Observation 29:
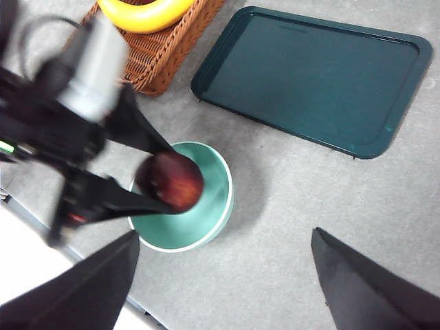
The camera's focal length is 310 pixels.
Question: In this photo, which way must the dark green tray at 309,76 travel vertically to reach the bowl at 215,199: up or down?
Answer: Down.

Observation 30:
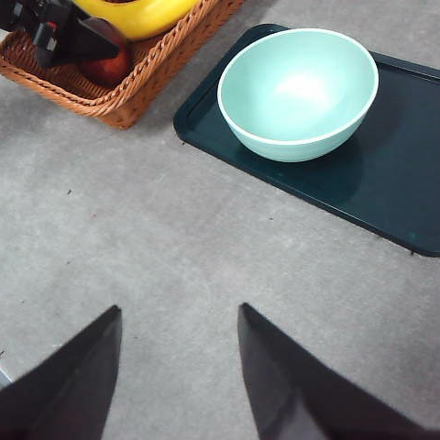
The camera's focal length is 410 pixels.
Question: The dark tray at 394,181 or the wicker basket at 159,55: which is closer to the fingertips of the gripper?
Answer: The dark tray.

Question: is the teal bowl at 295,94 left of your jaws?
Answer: No.

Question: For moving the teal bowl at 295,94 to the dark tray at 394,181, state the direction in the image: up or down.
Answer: Down.

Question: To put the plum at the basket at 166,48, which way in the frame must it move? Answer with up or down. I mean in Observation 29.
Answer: Up.

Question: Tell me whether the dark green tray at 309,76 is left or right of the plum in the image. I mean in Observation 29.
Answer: Right.

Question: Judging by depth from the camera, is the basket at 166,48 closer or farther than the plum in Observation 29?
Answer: Farther.

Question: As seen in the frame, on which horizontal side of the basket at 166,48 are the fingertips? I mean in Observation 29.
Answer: Right.

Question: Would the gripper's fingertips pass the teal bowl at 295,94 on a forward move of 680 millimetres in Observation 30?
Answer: Yes.

